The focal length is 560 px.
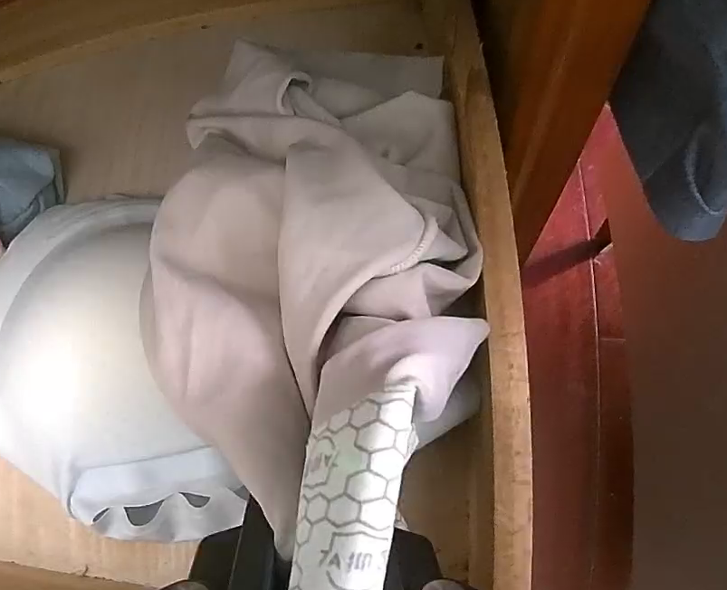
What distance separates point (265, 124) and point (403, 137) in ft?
0.178

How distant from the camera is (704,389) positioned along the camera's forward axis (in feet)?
0.881

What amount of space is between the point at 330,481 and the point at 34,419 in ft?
0.449

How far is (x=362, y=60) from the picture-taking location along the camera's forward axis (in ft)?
0.660

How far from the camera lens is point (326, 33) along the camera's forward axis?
0.276 metres

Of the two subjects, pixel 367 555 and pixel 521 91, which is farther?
pixel 521 91

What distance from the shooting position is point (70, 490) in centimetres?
16.5

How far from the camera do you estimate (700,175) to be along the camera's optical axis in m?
0.146

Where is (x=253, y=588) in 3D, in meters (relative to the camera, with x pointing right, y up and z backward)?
(-0.017, -0.046, -0.078)

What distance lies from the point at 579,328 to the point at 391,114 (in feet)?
1.286

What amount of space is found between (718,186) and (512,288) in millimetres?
72

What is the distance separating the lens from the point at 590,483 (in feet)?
1.543

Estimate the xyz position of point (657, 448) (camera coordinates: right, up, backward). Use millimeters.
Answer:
(201, -98, -329)

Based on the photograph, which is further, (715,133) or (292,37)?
(292,37)

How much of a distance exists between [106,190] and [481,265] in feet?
0.660

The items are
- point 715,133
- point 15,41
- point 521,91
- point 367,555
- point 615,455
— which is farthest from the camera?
point 615,455

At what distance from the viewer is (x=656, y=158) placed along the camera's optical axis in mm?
169

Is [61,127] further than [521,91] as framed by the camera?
Yes

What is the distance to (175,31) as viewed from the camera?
0.283m

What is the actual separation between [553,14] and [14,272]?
219 mm

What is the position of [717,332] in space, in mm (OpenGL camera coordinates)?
(190, -16, -255)

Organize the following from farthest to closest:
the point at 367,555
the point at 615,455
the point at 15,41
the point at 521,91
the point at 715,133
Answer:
the point at 615,455, the point at 15,41, the point at 521,91, the point at 715,133, the point at 367,555

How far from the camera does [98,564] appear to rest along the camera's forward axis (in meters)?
0.215
